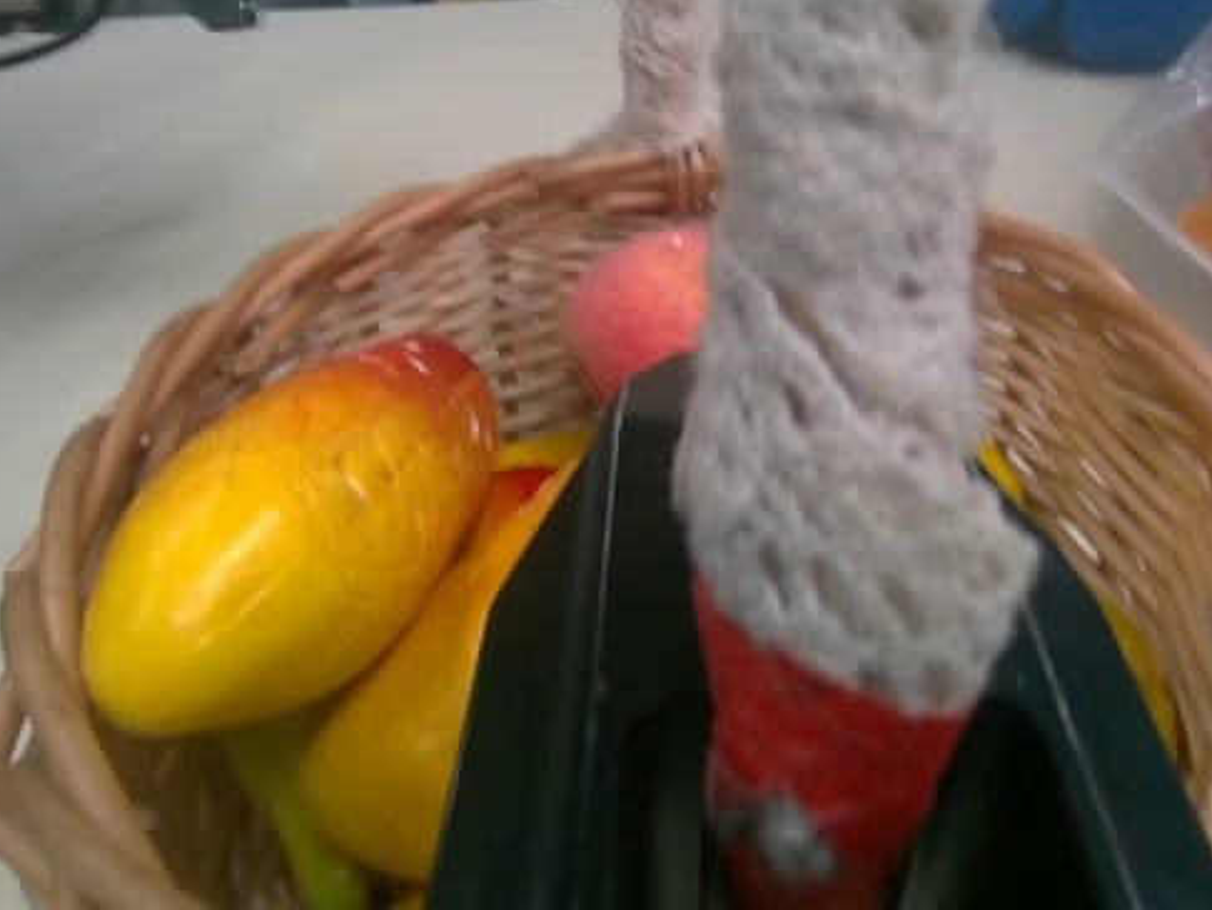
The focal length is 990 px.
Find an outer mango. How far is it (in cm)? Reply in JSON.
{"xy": [285, 547], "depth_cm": 13.0}
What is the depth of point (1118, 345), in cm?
19.0
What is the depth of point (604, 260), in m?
0.226
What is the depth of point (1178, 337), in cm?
17.6
